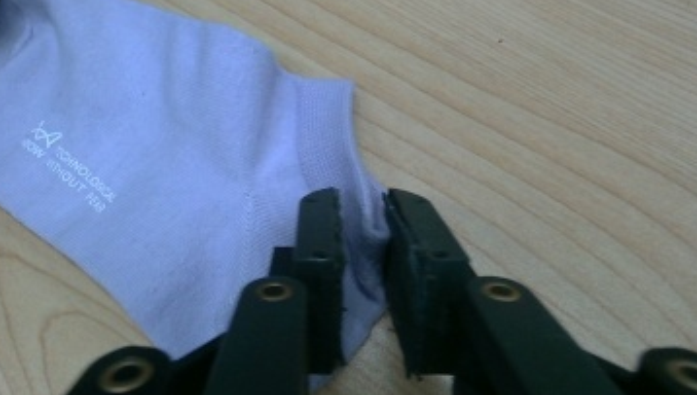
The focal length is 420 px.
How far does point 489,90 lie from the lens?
0.444 ft

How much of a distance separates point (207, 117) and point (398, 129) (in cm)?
5.7

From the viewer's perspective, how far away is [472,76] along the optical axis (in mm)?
138

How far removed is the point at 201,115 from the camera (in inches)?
4.75

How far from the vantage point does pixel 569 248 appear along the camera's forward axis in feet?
0.370

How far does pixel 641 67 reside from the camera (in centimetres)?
13.8

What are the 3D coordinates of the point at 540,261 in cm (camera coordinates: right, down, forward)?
(4.9, 1.7, 11.1)

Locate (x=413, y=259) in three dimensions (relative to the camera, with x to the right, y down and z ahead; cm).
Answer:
(1.1, 1.1, 7.4)

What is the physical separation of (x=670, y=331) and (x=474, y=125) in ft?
0.232

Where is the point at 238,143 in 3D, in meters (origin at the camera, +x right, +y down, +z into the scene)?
(-0.029, -0.014, 0.109)

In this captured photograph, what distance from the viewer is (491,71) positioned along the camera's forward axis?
0.139 m

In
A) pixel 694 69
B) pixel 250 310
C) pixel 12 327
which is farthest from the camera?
pixel 694 69

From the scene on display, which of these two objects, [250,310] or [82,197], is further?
[82,197]

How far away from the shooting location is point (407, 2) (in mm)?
154

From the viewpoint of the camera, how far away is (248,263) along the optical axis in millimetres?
89

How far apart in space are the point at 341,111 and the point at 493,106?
4.7 cm

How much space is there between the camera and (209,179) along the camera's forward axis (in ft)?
0.323

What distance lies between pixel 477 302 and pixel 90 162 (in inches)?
4.62

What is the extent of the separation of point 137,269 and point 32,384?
0.047 meters

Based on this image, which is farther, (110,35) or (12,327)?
(110,35)

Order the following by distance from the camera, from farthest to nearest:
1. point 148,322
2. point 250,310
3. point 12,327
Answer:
point 12,327, point 148,322, point 250,310

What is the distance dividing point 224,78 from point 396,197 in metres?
0.067
